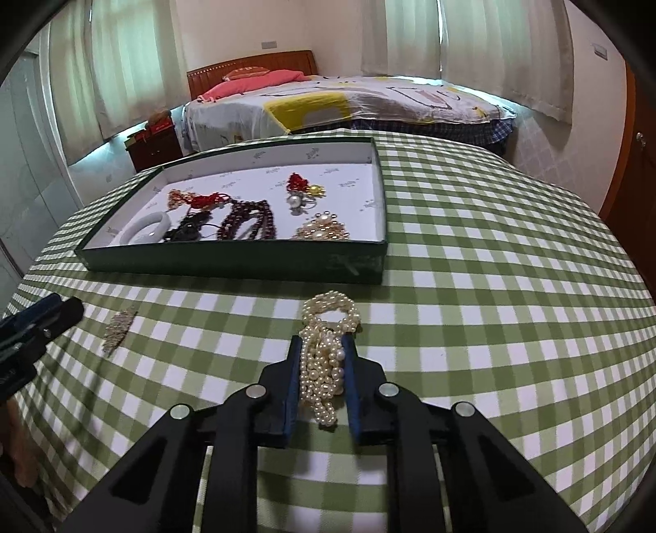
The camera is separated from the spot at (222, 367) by 12.7 cm.
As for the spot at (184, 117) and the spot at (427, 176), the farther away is the spot at (184, 117).
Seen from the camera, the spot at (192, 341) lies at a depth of 14.0 cm.
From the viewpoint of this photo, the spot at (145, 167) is 158.5 cm away.
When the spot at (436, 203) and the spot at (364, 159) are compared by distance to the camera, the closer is the spot at (436, 203).
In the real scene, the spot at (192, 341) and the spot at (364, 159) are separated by 27.5 cm, point to point.
